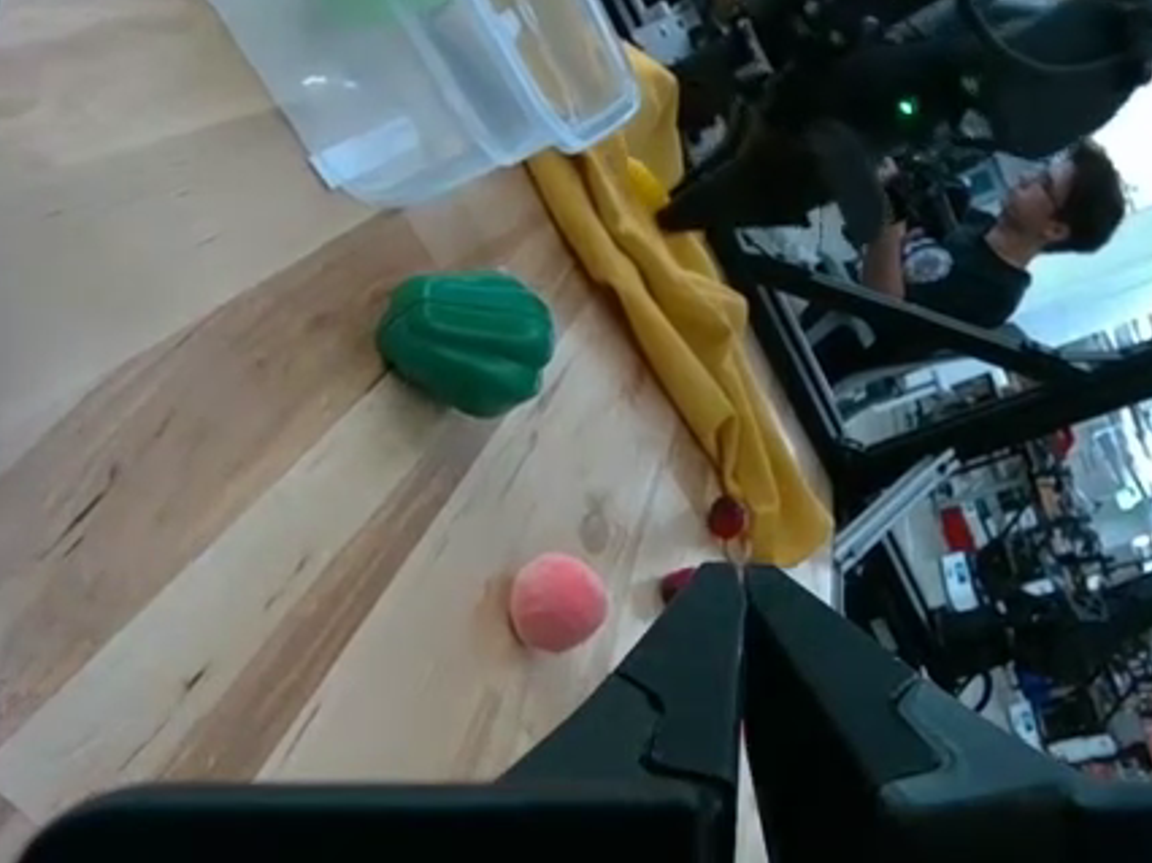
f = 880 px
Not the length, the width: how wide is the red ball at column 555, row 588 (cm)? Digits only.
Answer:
3.4
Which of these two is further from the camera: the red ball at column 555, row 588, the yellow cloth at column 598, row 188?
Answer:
yellow cloth
